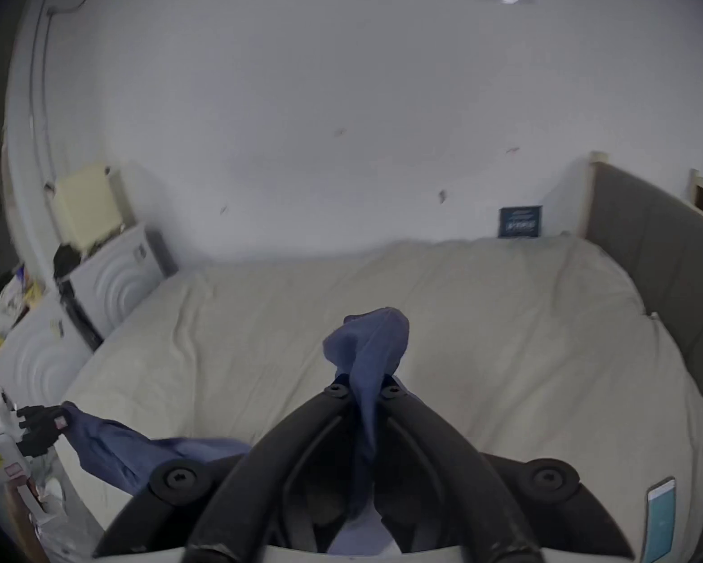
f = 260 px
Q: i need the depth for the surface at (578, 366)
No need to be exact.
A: 35 cm
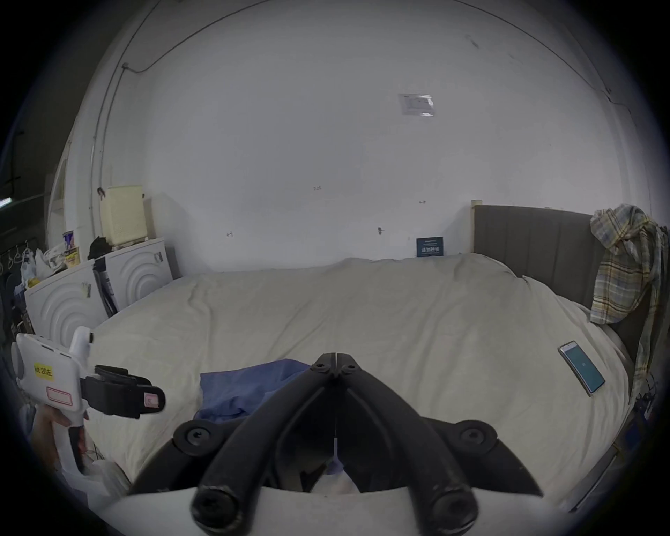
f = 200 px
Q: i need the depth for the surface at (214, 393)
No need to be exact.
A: 29 cm
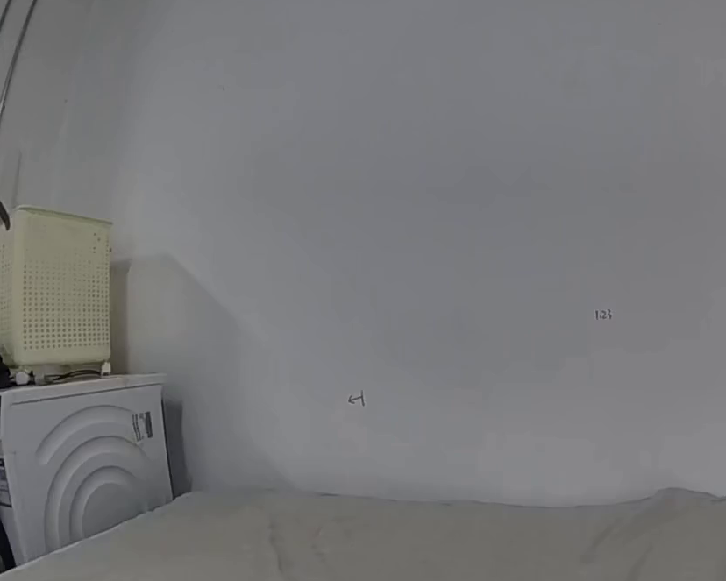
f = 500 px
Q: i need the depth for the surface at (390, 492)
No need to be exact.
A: 125 cm
